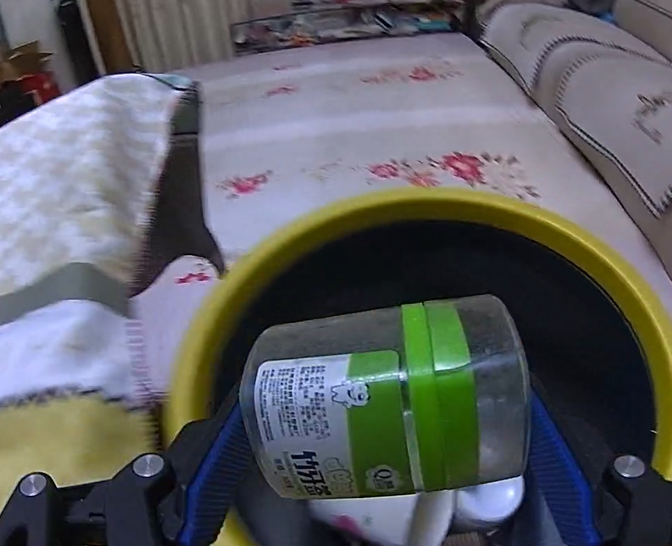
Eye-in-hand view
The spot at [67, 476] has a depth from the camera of 4.2 in.
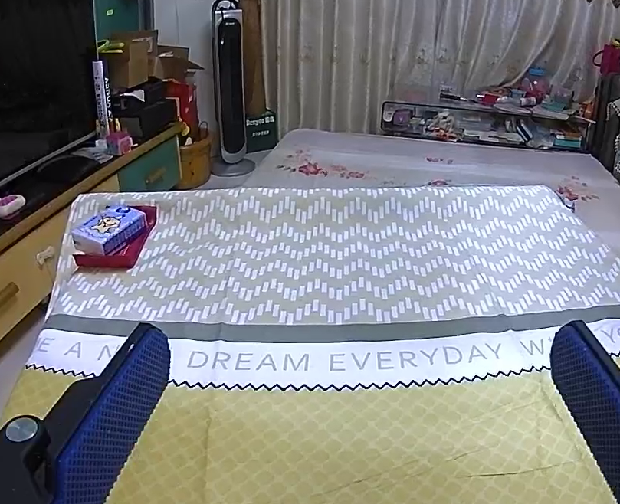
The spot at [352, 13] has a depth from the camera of 105.5 in.
